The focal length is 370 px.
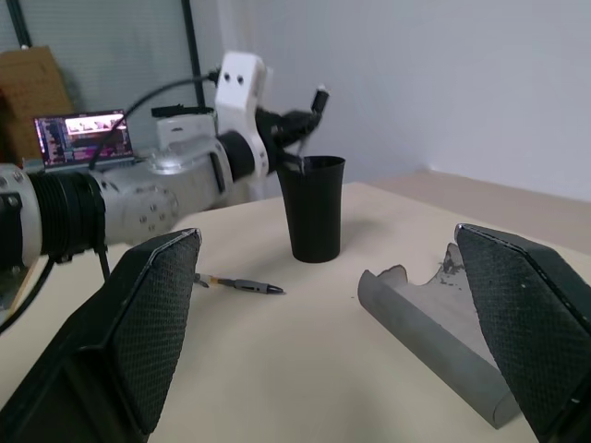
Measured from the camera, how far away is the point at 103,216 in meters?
0.256

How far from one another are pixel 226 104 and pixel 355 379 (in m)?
0.252

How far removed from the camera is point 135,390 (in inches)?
2.47

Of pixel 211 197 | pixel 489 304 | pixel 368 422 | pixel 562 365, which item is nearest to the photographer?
pixel 562 365

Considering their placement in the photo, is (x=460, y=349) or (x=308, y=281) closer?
(x=460, y=349)

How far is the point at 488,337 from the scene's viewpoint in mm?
86

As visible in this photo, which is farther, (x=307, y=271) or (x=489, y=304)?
(x=307, y=271)

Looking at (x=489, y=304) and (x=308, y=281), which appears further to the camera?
(x=308, y=281)

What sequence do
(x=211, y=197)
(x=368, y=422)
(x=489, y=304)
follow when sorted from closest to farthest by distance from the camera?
(x=489, y=304), (x=368, y=422), (x=211, y=197)

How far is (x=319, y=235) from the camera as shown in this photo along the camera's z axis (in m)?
0.423

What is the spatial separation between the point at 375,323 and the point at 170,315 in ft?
0.889

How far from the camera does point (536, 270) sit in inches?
2.69

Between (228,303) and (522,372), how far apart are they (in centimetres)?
32.0

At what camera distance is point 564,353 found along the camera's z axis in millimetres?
61

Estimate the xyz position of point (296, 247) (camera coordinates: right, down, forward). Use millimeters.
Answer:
(6, 32, 436)

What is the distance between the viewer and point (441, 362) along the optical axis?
0.843 ft

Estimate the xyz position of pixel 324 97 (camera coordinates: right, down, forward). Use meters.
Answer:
(0.034, -0.127, 0.372)

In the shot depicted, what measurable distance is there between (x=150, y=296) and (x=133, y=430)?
0.024m

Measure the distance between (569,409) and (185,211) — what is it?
0.927 ft

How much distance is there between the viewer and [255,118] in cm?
33.6

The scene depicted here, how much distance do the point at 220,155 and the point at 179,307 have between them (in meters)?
0.247

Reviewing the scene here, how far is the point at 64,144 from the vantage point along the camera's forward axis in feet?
4.729

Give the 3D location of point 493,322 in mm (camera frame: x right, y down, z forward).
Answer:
(46, 23, 82)
